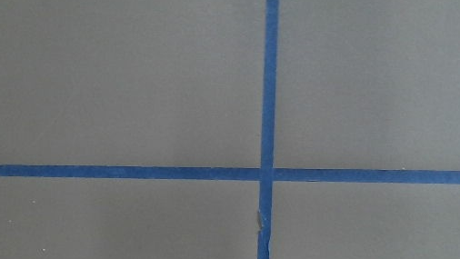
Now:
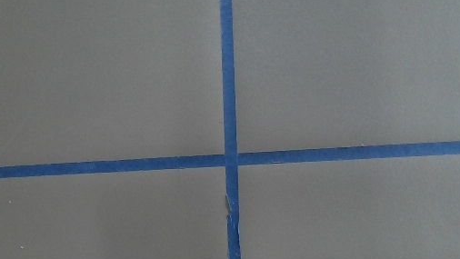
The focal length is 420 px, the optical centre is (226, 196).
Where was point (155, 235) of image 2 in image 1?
[183, 247]
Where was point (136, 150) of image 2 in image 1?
[169, 157]
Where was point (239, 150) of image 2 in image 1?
[275, 165]
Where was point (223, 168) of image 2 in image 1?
[257, 182]
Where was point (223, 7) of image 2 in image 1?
[268, 16]
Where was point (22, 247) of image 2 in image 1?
[44, 249]
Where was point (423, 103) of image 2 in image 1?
out of view
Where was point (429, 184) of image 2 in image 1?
out of view
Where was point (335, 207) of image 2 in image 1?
[370, 231]
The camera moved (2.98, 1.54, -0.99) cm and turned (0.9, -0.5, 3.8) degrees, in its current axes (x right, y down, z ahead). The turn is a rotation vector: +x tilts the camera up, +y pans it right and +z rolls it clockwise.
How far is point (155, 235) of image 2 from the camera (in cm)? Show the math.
In image 1: (183, 247)
Lens distortion: small
Without the rotation = (183, 247) rotated by (-0.9, 0.5, -3.8) degrees = (190, 256)
Parallax in x = 190 - 155 = 35 px
Pixels from centre = 190 - 226 = -36 px
Depth = (focal length · move right - pixels from centre · move ahead) / parallax = (420 · 2.98 - (-36) · (-0.99)) / 35 = (1251.6 - 35.64) / 35 = 1215.96 / 35 = 34.7 cm
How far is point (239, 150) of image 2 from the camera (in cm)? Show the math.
In image 1: (275, 165)
Lens distortion: small
Without the rotation = (275, 165) rotated by (-0.9, 0.5, -3.8) degrees = (277, 168)
Parallax in x = 277 - 239 = 38 px
Pixels from centre = 277 - 226 = 51 px
Depth = (focal length · move right - pixels from centre · move ahead) / parallax = (420 · 2.98 - 51 · (-0.99)) / 38 = (1251.6 - (-50.49)) / 38 = 1302.09 / 38 = 34.3 cm
